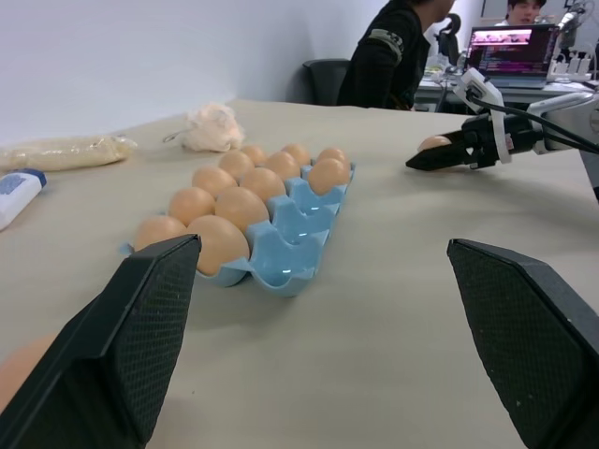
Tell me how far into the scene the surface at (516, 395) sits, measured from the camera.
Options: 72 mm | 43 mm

72 mm

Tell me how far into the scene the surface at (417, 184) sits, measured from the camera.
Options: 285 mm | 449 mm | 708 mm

449 mm

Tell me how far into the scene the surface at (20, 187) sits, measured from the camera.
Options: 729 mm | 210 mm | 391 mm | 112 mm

391 mm

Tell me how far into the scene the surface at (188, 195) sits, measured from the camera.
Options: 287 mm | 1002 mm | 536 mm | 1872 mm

287 mm

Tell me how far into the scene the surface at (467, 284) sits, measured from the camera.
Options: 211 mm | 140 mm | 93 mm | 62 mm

93 mm

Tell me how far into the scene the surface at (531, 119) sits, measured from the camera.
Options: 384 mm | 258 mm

384 mm

